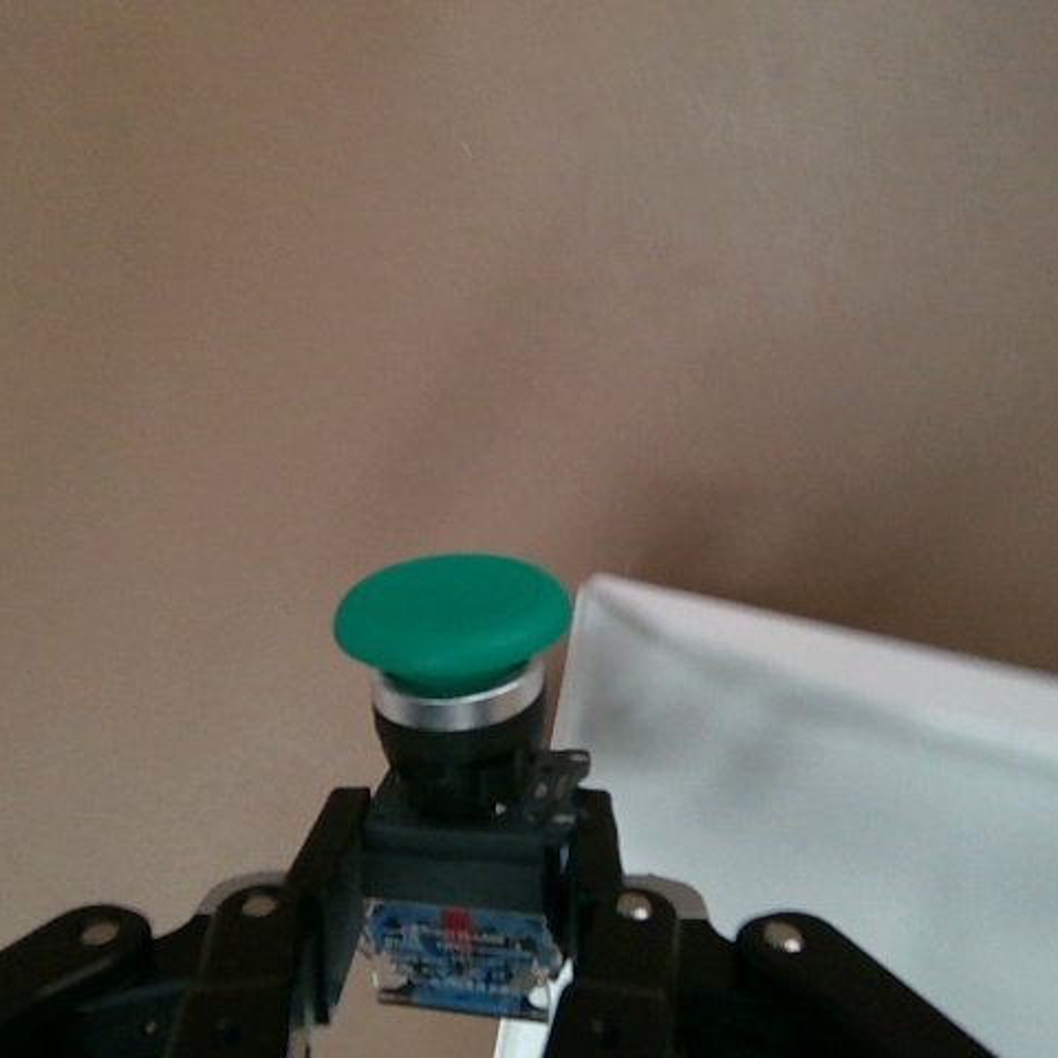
A gripper closing on the green button needs an opening of about 0.038 m.
Judging by eye, the green button is 0.138 m from the camera.
